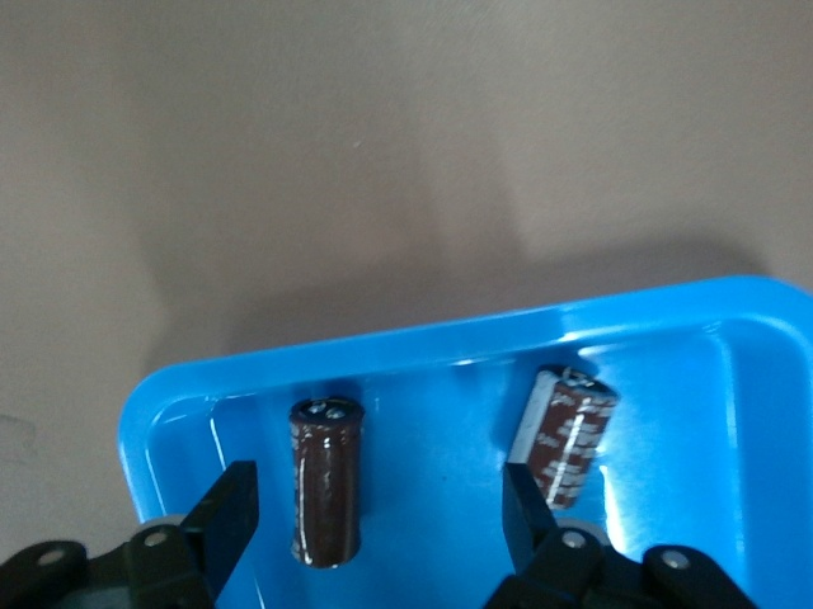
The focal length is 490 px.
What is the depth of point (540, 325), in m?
0.16
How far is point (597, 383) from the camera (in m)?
0.18
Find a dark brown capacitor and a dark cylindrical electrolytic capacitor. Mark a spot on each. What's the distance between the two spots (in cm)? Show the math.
Dark brown capacitor: pixel (568, 409), depth ≈ 16.8 cm
Dark cylindrical electrolytic capacitor: pixel (325, 425), depth ≈ 18.1 cm
Difference across the image ≈ 8.6 cm
Depth difference = 18.1 - 16.8 = 1.3 cm
Straight-line distance = sqrt(difference across the image^2 + depth difference^2) = sqrt(8.6^2 + 1.3^2) = 8.7 cm
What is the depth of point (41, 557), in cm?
9.9
